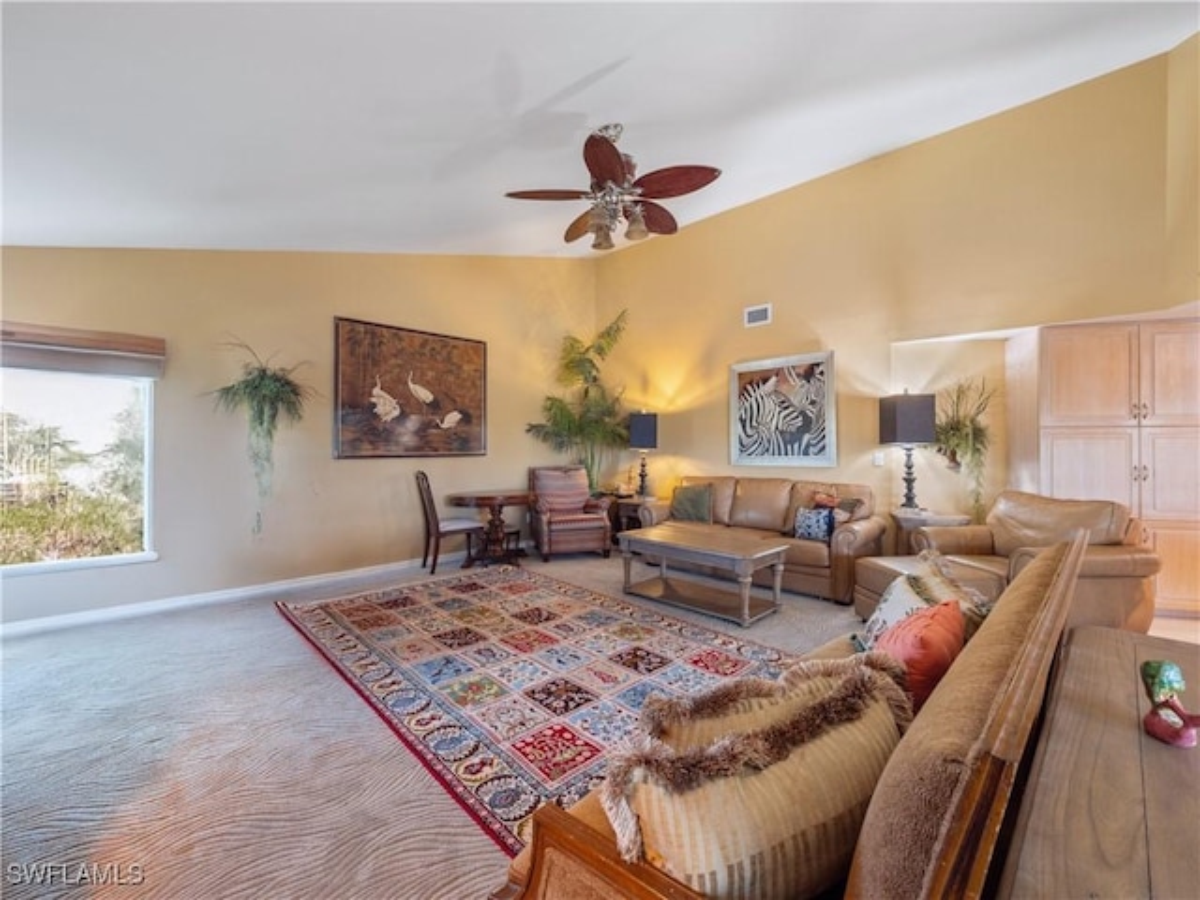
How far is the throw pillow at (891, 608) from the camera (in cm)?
165.1
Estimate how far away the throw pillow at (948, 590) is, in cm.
155.3
